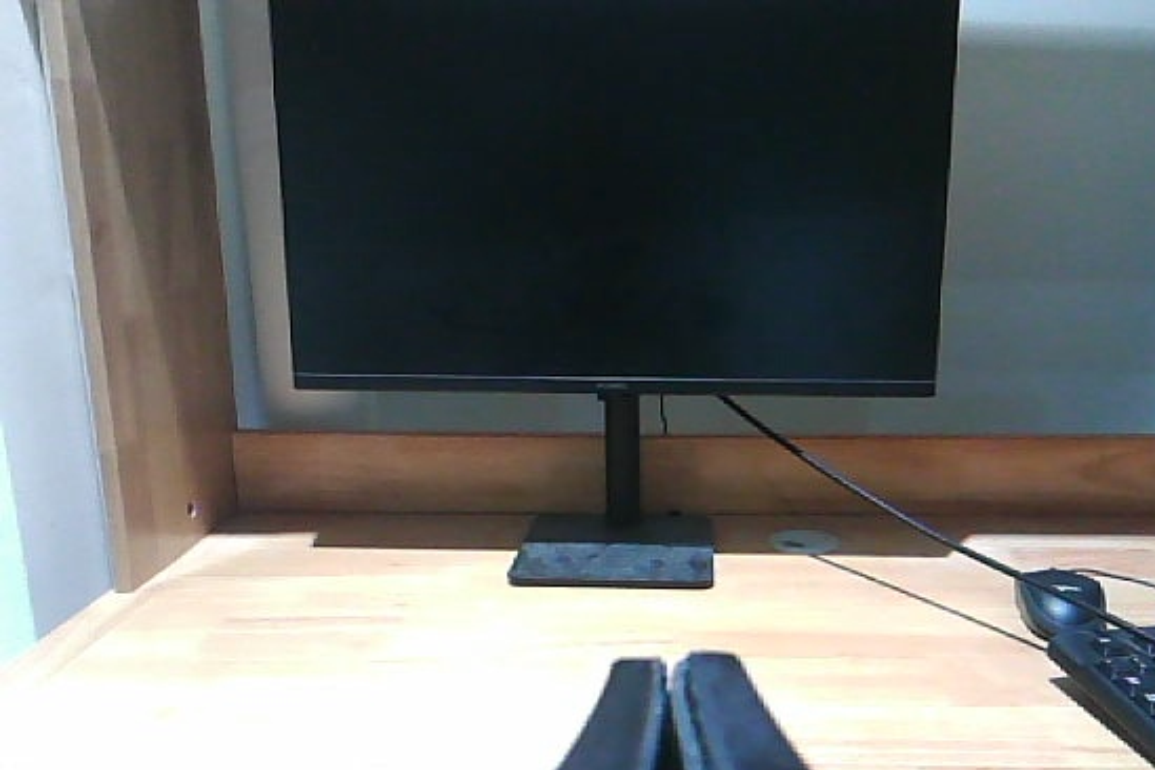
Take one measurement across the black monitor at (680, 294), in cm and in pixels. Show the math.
True size ~ 52.7 cm
Endpoints: (289, 294), (939, 294)
Apparent size = 939 - 289 = 650 px
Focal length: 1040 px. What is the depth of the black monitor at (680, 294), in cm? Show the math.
Depth = focal length * true size / apparent size = 1040 * 52.7 / 650 = 84.3 cm
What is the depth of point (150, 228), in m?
0.859
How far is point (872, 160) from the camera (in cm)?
83.5
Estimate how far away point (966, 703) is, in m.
0.671
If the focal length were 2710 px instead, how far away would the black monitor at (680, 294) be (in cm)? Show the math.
Depth = focal length * true size / apparent size = 2710 * 52.7 / 650 = 219.7 cm
